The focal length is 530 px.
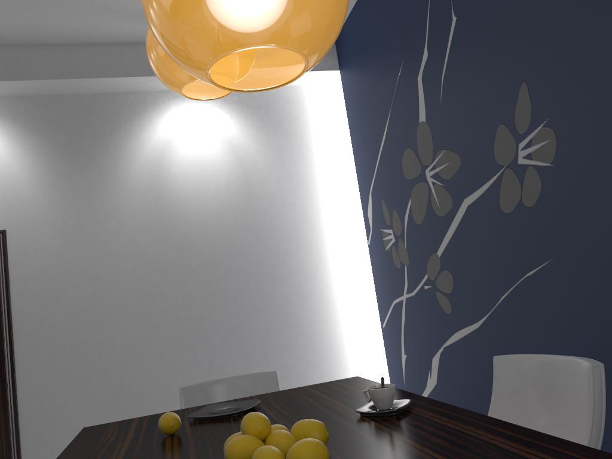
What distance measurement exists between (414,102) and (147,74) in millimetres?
2312

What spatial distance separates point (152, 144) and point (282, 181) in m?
1.21

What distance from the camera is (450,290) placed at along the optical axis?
11.1 feet

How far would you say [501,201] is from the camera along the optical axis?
277 centimetres

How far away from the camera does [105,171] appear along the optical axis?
4.57m

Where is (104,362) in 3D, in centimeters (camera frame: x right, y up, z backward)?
(-164, -108, -432)

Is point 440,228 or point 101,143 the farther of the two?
point 101,143

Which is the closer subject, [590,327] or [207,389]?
[590,327]

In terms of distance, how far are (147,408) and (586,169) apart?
3.68m

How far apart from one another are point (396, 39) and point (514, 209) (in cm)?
168

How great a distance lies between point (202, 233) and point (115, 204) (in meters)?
0.78

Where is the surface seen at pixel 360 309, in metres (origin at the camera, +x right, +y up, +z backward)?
(0.51, -0.74, -4.90)

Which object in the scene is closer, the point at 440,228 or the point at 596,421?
the point at 596,421

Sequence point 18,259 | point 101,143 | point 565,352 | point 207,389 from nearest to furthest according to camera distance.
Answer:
1. point 565,352
2. point 207,389
3. point 18,259
4. point 101,143

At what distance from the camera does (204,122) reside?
191 inches

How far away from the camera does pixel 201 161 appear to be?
4.78 m

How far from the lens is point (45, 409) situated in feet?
13.7

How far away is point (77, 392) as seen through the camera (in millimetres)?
4236

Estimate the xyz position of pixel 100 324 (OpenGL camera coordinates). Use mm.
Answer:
(-1694, -779, -4360)

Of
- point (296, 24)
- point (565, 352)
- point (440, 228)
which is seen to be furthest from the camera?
point (440, 228)

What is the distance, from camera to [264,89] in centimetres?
98

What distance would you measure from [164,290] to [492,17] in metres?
3.25

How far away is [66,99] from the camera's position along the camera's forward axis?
181 inches
